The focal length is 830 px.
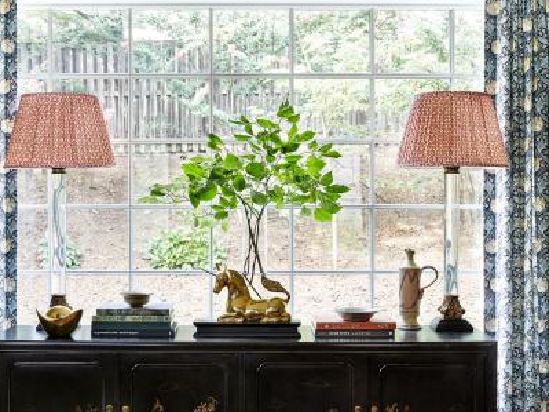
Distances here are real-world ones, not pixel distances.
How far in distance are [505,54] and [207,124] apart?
4.76 ft

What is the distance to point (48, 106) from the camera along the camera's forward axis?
11.6 feet

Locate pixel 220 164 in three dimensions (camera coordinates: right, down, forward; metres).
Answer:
(-0.24, -0.18, 3.68)

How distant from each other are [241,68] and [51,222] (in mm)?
1205

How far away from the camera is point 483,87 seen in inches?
158

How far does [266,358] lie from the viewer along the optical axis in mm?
3458

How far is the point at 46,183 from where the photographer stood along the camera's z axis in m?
4.12

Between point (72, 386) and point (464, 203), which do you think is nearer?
point (72, 386)

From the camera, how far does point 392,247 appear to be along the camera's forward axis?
4.16 m

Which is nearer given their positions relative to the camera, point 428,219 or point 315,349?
point 315,349

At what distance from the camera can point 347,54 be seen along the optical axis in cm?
417

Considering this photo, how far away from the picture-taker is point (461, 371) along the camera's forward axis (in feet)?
11.4

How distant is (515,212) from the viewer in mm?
3873

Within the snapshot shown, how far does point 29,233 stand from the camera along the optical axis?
13.5 ft

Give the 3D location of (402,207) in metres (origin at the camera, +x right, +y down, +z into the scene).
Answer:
(0.63, 0.01, 4.15)

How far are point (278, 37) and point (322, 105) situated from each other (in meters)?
0.40

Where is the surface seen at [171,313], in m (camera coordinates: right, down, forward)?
(-0.44, 0.46, 3.56)

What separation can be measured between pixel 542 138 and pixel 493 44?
1.61 feet

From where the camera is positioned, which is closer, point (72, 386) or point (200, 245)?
point (72, 386)

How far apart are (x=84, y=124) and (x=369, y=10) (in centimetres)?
155

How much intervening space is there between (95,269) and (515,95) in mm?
2171
